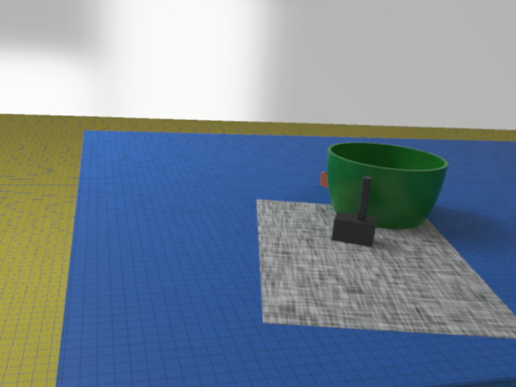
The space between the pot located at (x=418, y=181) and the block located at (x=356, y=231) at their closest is 43 mm.
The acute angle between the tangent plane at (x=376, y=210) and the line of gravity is 16°.
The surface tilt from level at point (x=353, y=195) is 79°.
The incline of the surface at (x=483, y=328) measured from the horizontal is 0°.
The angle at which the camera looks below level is 17°.
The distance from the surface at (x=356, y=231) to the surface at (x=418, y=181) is 139 mm.
